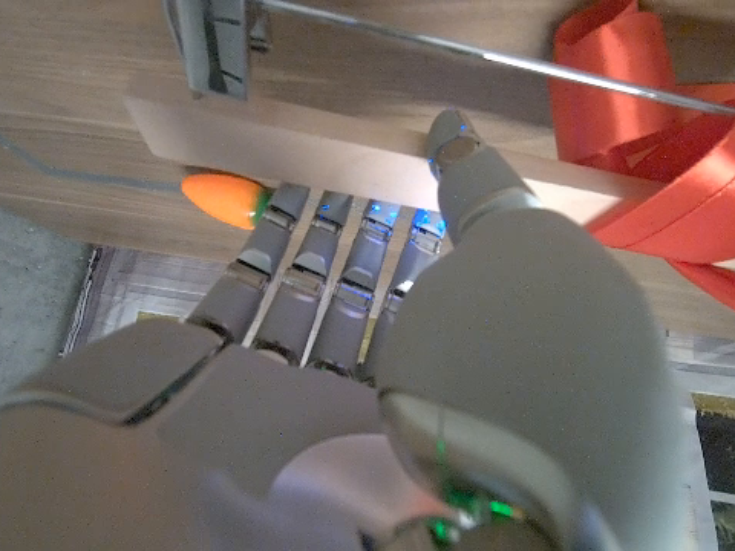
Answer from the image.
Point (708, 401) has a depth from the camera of 50 cm.
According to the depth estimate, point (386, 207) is 15 cm from the camera.
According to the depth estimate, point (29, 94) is 25 cm from the camera.
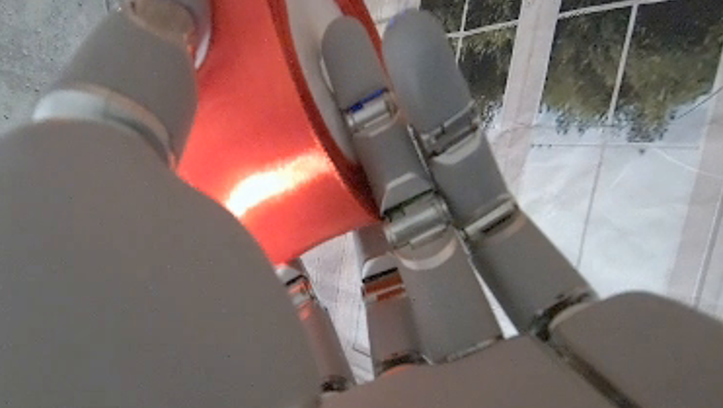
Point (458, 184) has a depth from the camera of 11 cm.
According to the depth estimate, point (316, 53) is 13 cm from the camera.
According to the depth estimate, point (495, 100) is 57 cm from the camera.
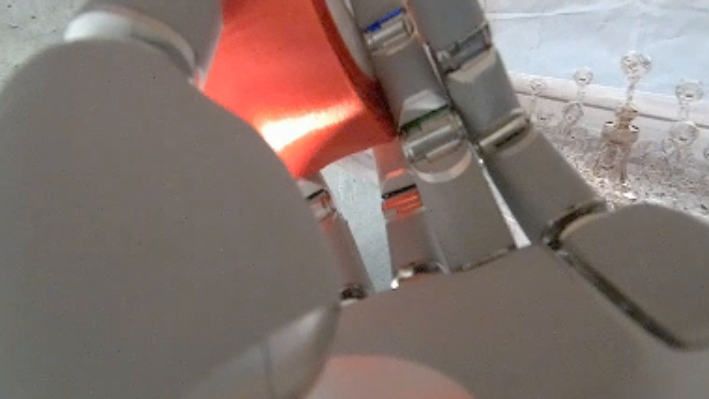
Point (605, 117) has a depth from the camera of 48 cm.
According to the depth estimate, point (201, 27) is 8 cm from the camera.
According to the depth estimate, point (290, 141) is 12 cm from the camera.
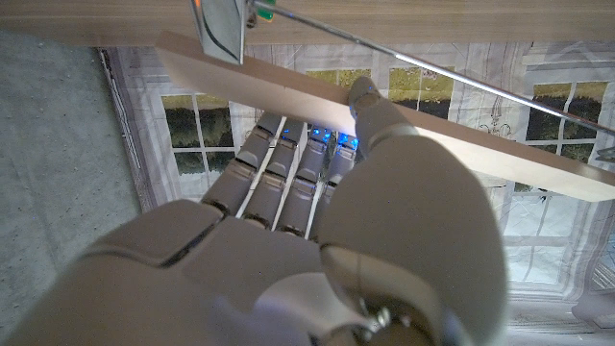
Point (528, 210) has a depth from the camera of 56 cm.
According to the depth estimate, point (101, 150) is 55 cm from the camera.
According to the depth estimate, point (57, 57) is 45 cm from the camera.
